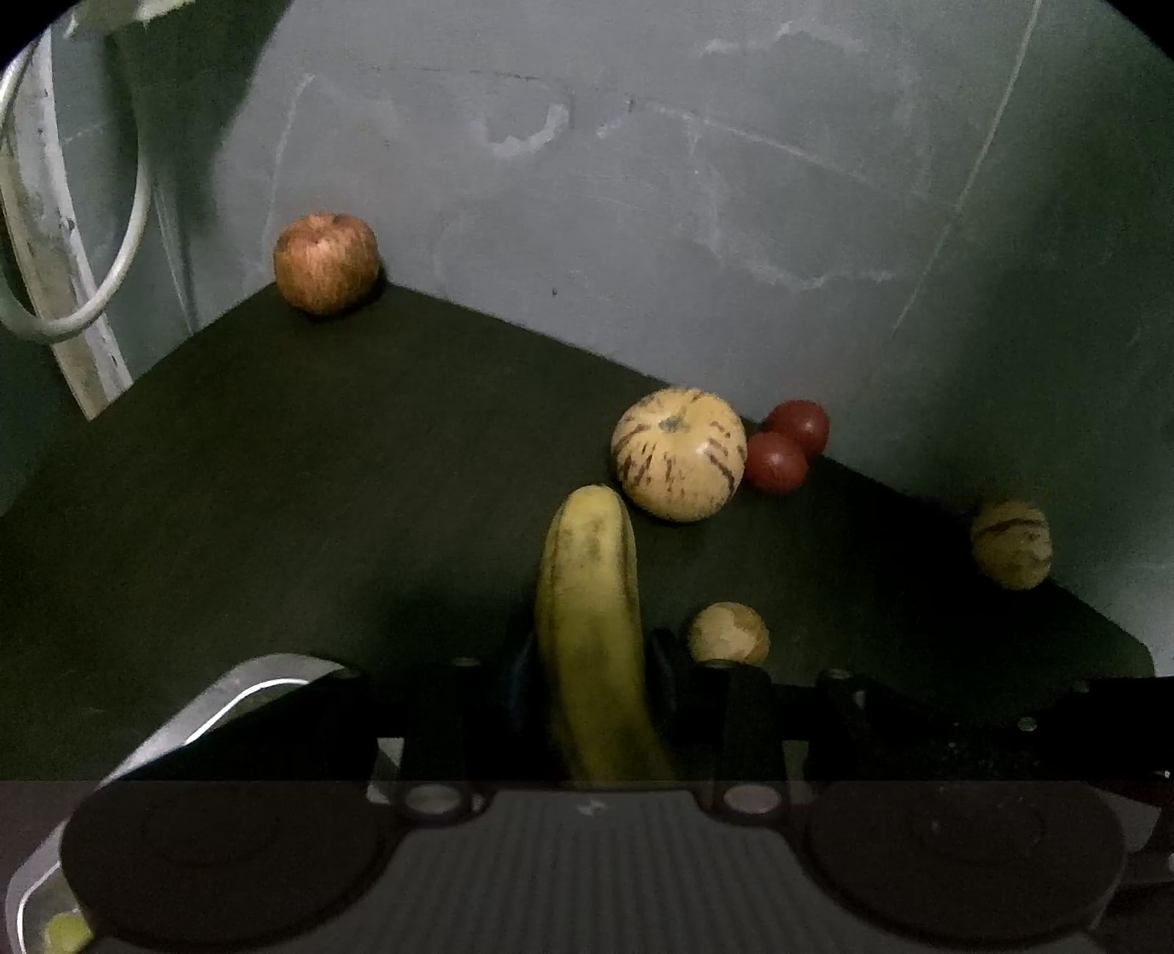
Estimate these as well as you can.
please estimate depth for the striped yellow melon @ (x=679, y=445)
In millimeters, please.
The distance between the lens and the striped yellow melon @ (x=679, y=445) is 195 millimeters.
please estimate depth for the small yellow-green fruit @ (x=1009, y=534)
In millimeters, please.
The distance between the lens and the small yellow-green fruit @ (x=1009, y=534) is 213 millimeters.
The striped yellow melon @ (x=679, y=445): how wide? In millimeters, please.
Side to side, the width of the striped yellow melon @ (x=679, y=445) is about 51 millimeters.
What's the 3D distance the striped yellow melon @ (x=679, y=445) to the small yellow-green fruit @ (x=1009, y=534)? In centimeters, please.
The distance from the striped yellow melon @ (x=679, y=445) to the small yellow-green fruit @ (x=1009, y=534) is 18.0 centimeters.
